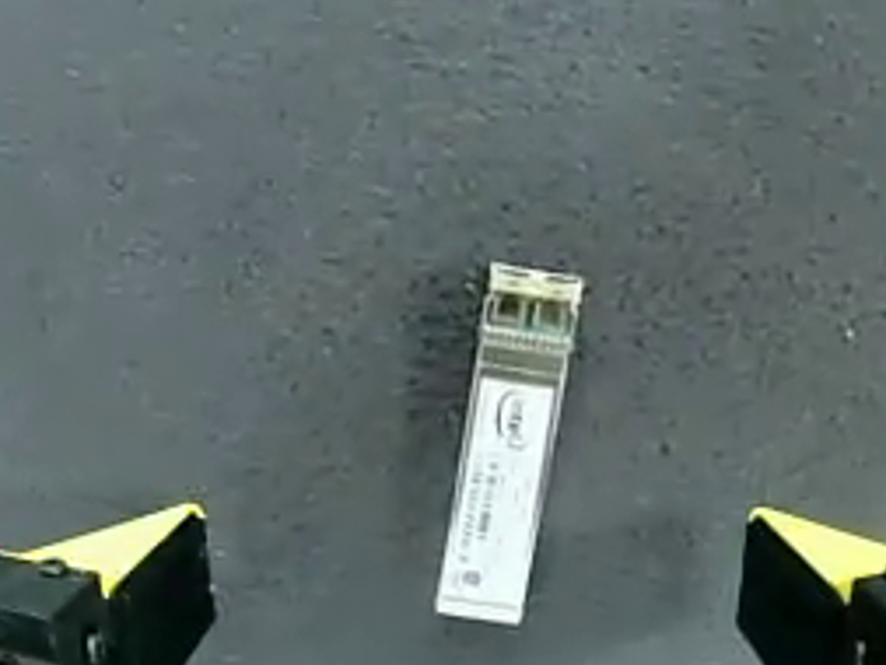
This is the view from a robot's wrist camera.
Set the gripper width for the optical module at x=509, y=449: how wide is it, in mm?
about 14 millimetres

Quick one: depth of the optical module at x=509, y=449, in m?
about 0.108 metres

